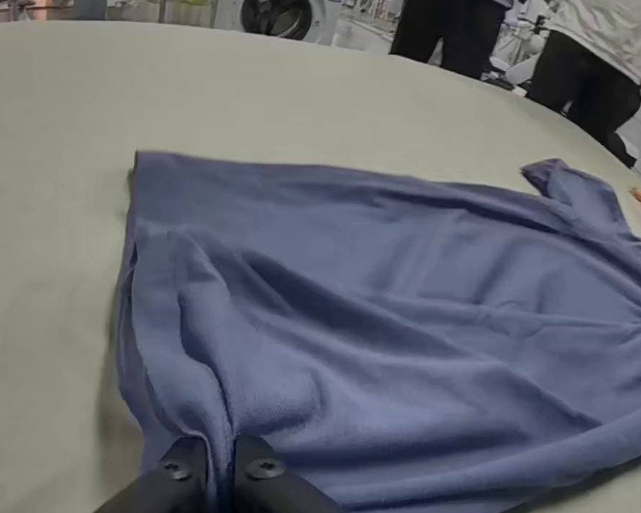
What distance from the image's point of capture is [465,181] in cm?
46.5

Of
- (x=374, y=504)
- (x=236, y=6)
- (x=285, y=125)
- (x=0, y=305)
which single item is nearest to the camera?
(x=374, y=504)

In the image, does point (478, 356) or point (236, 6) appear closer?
point (478, 356)

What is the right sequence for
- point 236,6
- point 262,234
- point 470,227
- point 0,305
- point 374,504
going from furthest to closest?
point 236,6 → point 470,227 → point 262,234 → point 0,305 → point 374,504

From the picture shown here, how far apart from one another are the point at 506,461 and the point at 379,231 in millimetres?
169

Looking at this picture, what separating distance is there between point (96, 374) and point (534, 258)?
31.7cm

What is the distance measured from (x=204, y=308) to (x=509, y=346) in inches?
6.88

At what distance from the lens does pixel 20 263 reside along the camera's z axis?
0.656ft

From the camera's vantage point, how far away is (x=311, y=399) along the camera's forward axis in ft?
0.50

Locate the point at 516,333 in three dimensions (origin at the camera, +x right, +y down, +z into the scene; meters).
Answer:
(0.122, 0.045, 0.237)

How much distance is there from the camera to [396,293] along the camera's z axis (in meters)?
0.24

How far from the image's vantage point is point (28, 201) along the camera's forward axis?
0.24 metres

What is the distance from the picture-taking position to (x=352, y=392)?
0.17m

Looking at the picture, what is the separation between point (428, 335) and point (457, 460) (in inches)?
2.51

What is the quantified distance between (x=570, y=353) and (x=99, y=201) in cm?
33.6

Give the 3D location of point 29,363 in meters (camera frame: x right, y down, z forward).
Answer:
(-0.139, 0.053, 0.160)

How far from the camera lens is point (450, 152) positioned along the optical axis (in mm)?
524

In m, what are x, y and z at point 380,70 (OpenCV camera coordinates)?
(0.136, -0.374, 0.791)

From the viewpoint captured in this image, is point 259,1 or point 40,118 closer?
point 40,118

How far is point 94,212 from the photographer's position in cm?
25.2

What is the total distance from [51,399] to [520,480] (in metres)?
0.22

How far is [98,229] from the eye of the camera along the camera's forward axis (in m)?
0.24

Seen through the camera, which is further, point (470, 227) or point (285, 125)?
point (285, 125)
